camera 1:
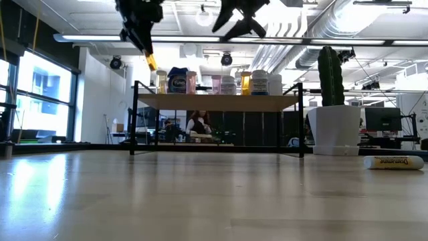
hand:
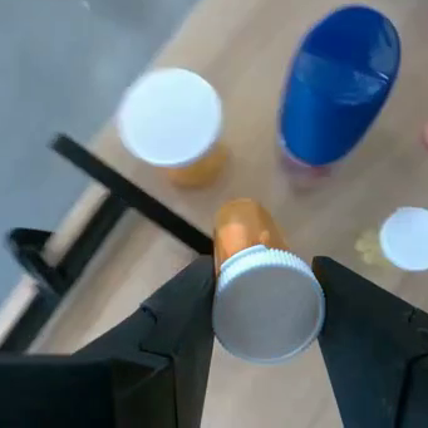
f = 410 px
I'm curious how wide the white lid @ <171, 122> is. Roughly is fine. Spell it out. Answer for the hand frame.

two inches

